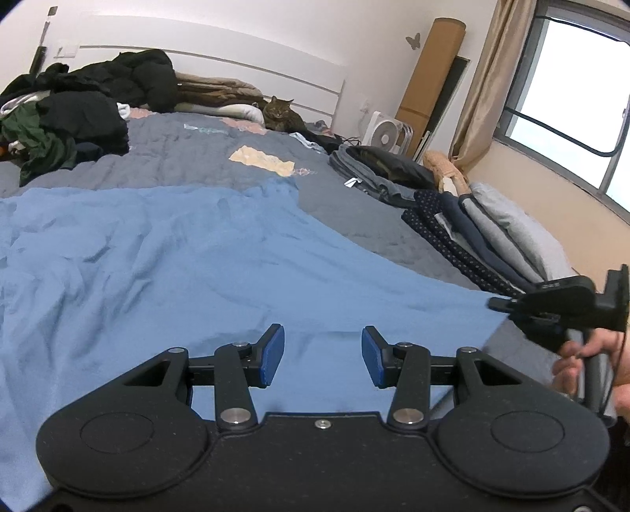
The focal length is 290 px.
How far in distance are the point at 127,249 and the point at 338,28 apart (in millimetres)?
1939

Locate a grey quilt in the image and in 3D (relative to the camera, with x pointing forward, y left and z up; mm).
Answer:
(189, 154), at (671, 345, 276)

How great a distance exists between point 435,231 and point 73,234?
2.328 ft

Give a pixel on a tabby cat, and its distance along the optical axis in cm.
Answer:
(279, 114), 135.3 cm

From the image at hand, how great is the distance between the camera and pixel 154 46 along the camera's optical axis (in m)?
1.064

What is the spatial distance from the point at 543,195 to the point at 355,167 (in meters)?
1.184

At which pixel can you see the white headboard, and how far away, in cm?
[237, 67], 136.6 cm

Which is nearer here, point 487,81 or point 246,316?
point 246,316

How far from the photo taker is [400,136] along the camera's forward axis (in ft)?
6.051

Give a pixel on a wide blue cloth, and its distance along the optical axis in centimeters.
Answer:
[165,259], 32.0 centimeters

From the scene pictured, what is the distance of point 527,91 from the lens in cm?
134.4

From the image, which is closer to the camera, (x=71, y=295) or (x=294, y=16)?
(x=71, y=295)

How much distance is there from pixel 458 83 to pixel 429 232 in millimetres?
1618

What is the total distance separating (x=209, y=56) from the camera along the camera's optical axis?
125.4 cm

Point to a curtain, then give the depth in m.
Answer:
(488,87), 1.322 m

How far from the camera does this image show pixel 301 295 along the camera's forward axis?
359mm

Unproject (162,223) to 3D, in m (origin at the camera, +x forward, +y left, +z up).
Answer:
(0.377, 0.231, 0.055)

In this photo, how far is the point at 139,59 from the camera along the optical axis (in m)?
0.933

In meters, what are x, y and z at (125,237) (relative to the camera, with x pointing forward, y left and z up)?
(0.318, 0.257, 0.032)

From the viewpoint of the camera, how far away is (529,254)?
493 mm

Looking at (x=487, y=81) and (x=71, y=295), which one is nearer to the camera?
(x=71, y=295)

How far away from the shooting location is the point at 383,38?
1.639m

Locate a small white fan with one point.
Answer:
(386, 134)
